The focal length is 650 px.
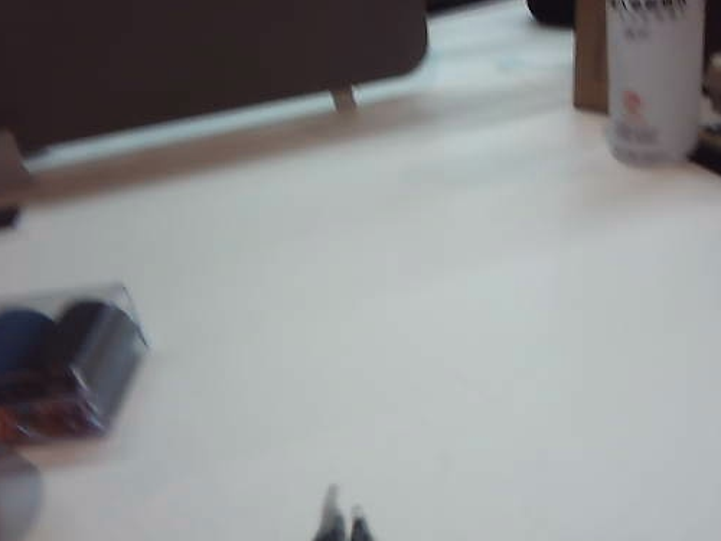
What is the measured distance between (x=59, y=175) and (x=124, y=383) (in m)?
0.377

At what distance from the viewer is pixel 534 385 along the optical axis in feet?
1.031

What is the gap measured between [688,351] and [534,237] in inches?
5.48

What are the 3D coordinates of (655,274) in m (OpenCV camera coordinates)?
(0.173, 0.003, 0.376)

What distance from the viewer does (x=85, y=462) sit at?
323 millimetres

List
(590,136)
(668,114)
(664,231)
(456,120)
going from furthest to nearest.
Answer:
(456,120) → (590,136) → (668,114) → (664,231)

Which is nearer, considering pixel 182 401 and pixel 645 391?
pixel 645 391

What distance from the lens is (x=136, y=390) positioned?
1.191 feet

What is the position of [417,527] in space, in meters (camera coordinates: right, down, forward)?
(0.023, 0.102, 0.260)

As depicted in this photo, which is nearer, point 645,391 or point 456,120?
point 645,391

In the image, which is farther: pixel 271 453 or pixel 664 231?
pixel 664 231

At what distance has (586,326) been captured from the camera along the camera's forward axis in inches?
13.63

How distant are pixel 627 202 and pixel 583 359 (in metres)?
0.176

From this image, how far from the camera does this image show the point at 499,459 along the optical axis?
0.920ft

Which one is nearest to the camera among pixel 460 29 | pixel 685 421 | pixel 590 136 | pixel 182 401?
pixel 685 421

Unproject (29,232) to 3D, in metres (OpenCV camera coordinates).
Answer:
(-0.269, -0.031, 0.559)

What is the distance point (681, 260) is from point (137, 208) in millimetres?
424

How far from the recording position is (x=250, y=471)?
0.300 m

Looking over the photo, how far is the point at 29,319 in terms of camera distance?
36.9 cm

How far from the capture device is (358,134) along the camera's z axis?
2.123 ft

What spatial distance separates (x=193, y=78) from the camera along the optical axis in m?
0.671

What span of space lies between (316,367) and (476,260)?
0.132 metres

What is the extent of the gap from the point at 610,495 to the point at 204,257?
32.2 centimetres
